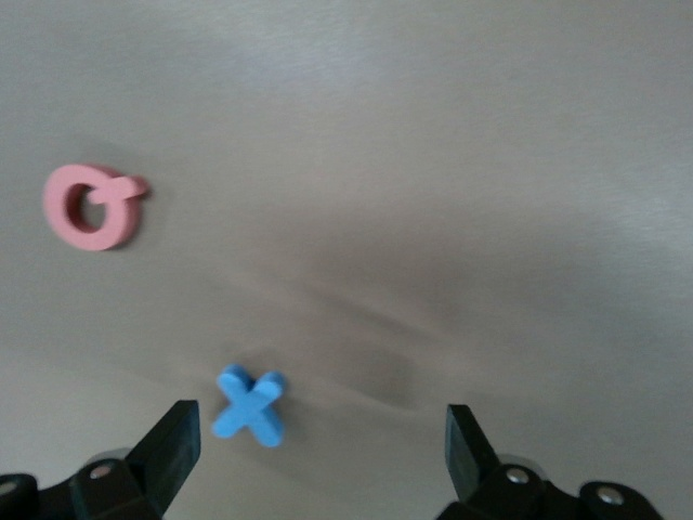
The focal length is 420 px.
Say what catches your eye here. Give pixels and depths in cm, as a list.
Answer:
- pink letter (91, 206): 16.2 cm

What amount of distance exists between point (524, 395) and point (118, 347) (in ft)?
0.553

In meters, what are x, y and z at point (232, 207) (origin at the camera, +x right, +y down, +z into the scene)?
(-0.044, -0.021, 0.156)

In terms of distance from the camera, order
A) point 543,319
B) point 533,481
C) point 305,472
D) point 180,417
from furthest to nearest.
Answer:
point 305,472 > point 543,319 > point 180,417 > point 533,481

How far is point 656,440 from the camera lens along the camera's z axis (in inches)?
6.40

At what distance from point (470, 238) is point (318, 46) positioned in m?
0.083

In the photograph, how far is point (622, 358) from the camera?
15.5cm

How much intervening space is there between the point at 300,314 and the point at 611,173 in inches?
4.74

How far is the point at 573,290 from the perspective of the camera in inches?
5.92

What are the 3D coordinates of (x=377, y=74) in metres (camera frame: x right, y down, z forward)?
(0.009, -0.063, 0.138)

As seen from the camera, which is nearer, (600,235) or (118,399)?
(600,235)

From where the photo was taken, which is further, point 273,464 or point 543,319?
point 273,464

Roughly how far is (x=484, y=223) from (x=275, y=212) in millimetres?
75

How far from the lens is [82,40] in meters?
0.145

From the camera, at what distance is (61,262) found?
0.558 ft

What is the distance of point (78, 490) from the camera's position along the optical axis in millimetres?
97

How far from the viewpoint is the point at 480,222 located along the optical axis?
0.484ft

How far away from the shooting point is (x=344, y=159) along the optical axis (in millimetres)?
147
